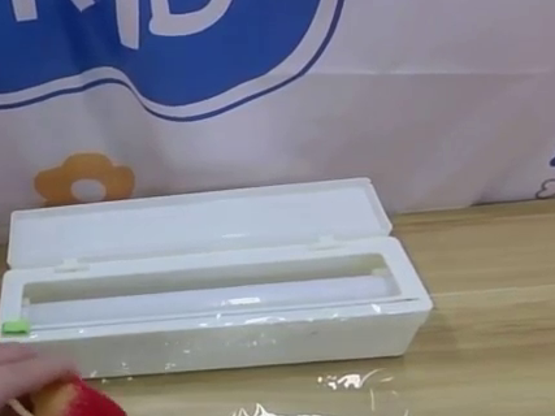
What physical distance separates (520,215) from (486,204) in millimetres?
34

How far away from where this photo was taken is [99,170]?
606 millimetres

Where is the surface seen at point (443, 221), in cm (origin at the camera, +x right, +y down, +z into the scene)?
(16.8, 1.9, 73.7)

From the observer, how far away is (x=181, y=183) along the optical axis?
25.07 inches

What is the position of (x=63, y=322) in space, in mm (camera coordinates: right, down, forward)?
(-176, 105, 501)

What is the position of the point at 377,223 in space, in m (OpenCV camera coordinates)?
(0.082, 0.017, 0.590)

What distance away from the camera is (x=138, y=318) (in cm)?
51.4

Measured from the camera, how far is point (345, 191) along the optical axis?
607 mm

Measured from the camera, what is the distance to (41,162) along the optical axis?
57.5cm

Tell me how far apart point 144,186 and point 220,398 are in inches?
9.77

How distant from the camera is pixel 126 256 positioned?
0.529 metres

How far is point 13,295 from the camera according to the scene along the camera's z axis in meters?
0.491

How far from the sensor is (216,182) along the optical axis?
2.125 ft

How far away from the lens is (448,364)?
57.3 centimetres
